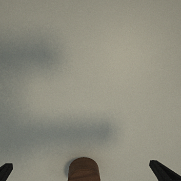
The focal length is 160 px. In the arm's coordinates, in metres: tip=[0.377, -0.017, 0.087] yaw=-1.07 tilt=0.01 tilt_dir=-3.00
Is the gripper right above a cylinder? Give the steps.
Cylinder: at (84, 176)
Where the gripper would land: (81, 125)
Gap right in the picture ≈ 0.002 m
Gap up in the picture ≈ -0.048 m
Picture right, in the arm's axes = (cos(yaw), sin(yaw)) = (cos(-1.07), sin(-1.07)) = (0.480, -0.877)
Picture up, in the arm's axes = (-sin(yaw), cos(yaw)) = (0.877, 0.480)
Move = gap right × picture right + gap up × picture up = 0.002 × (0.480, -0.877) + (-0.048) × (0.877, 0.480) = (-0.041, -0.025) m
Target = tip + move = (0.377, -0.017) + (-0.041, -0.025) = (0.336, -0.042) m
Distance to move = √((-0.041)² + (-0.025)²) = 0.048 m
Lined up (within 0.02 m)? 0.048 ≥ 0.02, so no
